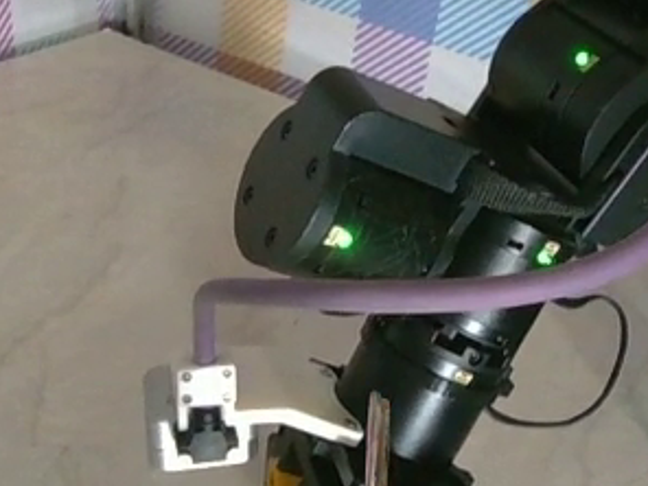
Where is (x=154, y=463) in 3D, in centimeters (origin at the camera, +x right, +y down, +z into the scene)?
(-6.2, 8.0, 31.7)

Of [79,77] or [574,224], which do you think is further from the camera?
[79,77]

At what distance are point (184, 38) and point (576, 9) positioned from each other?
31.63 inches

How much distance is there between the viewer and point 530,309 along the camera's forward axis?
316 mm

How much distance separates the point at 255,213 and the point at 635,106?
13.0 cm

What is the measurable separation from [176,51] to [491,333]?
83.0 centimetres

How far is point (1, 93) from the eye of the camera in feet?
2.679

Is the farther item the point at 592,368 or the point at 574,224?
the point at 592,368

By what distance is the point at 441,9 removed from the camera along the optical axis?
854mm

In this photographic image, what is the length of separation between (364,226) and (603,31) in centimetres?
10.7

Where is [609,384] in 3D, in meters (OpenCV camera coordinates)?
(0.191, 0.094, 0.566)

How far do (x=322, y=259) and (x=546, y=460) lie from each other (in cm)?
29.3

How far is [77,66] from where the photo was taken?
0.890 m

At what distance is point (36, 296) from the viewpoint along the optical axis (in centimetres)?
56.9

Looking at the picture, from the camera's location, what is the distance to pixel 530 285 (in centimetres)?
21.8

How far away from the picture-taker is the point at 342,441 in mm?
324

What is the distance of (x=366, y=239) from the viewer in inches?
10.54

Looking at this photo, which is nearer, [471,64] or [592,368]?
[592,368]

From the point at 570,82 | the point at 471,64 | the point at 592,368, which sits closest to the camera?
the point at 570,82

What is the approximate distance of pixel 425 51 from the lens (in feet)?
2.889

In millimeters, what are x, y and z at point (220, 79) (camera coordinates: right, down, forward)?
(-108, -171, 910)

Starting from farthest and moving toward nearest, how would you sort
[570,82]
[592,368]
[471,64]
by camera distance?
1. [471,64]
2. [592,368]
3. [570,82]

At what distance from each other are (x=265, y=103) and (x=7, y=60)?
26.6 cm
